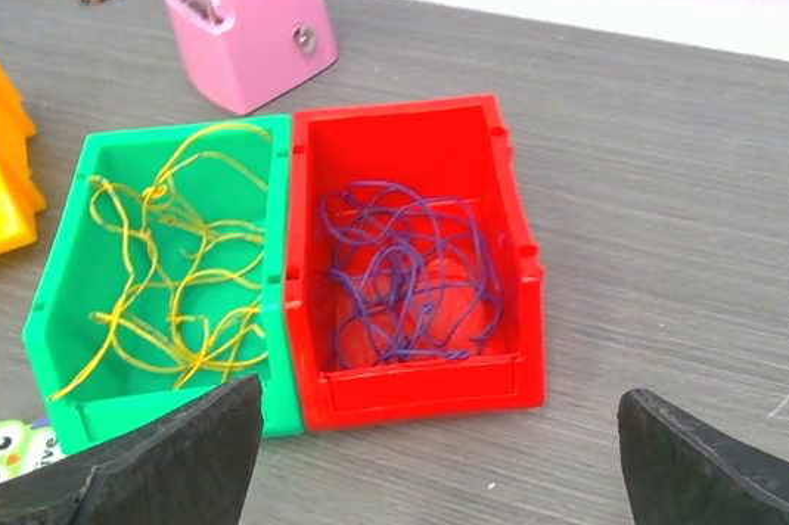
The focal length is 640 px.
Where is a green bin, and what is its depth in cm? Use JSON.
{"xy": [56, 338], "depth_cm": 30.2}
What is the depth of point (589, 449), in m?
0.333
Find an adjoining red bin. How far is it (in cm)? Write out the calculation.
Location: (528, 294)
Endpoints: (285, 272), (536, 250)
Size in the image = √((536 - 285)² + (272 - 250)²) = 252 px
Real size ≈ 12.2 cm
Depth = focal length × real size / size in the image = 640 × 12.2 / 252 = 31.0 cm
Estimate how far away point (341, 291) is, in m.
0.393
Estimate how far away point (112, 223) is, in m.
0.359
